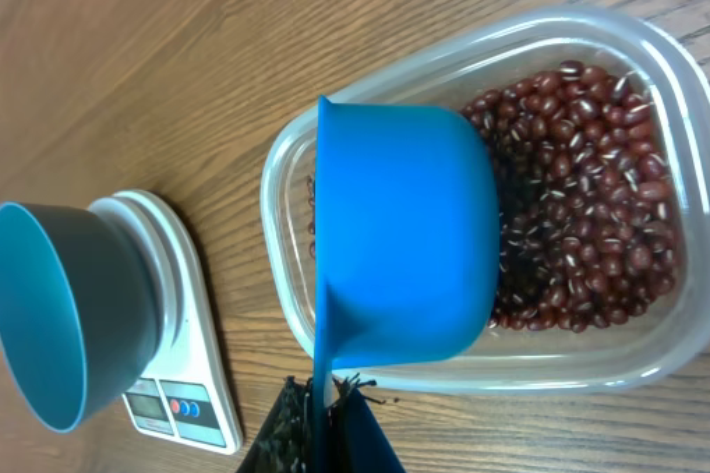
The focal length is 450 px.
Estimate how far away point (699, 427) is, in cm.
17.8
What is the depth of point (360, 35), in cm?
24.3
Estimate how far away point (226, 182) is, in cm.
32.7
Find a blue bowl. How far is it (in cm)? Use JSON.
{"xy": [69, 286], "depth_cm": 26.8}
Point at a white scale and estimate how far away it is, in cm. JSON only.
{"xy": [177, 401], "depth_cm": 37.4}
